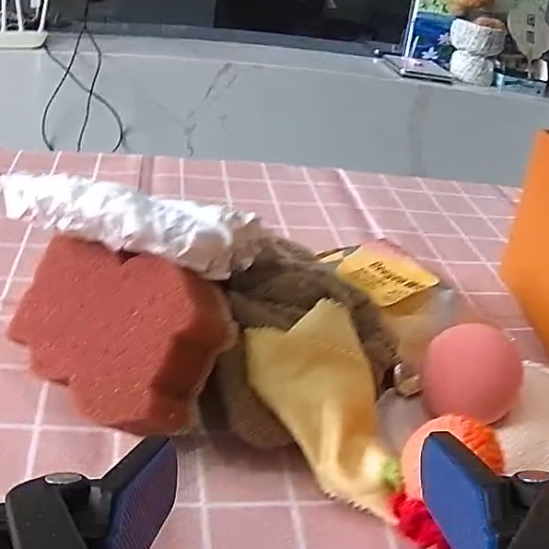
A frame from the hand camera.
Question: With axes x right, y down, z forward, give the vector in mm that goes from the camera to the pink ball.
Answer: (83, 41, 310)

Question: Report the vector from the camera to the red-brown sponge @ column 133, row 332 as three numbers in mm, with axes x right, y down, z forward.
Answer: (-66, 21, 273)

